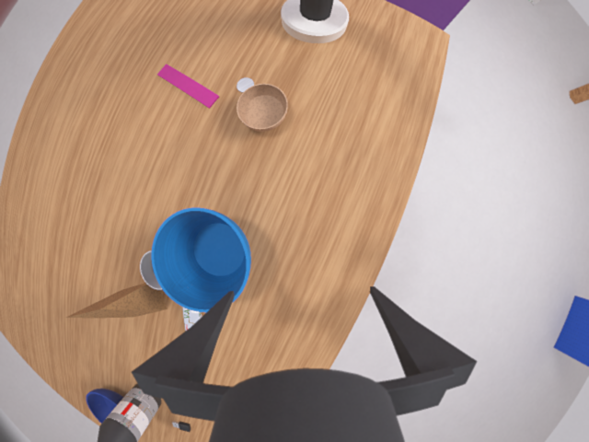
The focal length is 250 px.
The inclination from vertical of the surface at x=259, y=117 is 90 deg.
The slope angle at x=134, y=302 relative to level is 90 deg.
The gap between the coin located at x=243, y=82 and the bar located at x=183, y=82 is 2.4 centimetres.
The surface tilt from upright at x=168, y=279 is 6 deg.
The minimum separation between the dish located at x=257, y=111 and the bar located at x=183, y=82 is 3.6 centimetres.
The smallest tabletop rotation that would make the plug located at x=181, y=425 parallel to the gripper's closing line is 6 deg.
